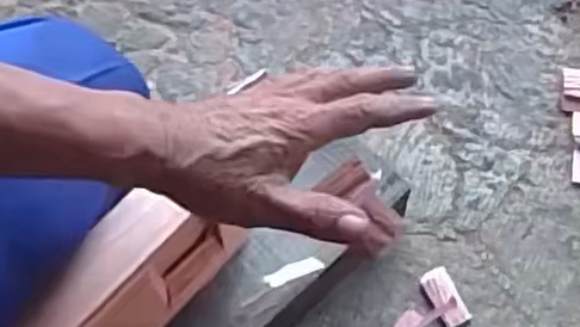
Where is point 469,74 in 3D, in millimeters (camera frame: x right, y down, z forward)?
(177, -88, 802)

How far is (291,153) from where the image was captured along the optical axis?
1.523ft

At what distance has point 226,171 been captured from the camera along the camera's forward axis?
17.72 inches

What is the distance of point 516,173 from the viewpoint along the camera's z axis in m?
0.748

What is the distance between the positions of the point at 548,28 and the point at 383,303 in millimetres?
344

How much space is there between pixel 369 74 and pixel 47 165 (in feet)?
0.626

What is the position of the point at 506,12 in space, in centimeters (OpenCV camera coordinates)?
(22.2, -15.4, 83.5)

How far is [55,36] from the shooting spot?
0.562 m

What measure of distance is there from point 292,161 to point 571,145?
38.7 cm

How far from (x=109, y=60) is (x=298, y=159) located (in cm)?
16.4

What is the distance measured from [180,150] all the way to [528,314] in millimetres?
376

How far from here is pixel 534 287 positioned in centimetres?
69.2

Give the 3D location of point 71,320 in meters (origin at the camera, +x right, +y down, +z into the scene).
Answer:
(-0.133, 0.097, 0.518)

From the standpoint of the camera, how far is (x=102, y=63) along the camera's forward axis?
0.559 meters

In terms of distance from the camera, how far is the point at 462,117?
780 mm

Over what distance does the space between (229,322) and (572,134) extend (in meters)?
0.369

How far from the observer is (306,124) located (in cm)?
46.5

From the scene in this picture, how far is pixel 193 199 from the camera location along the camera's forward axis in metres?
0.458
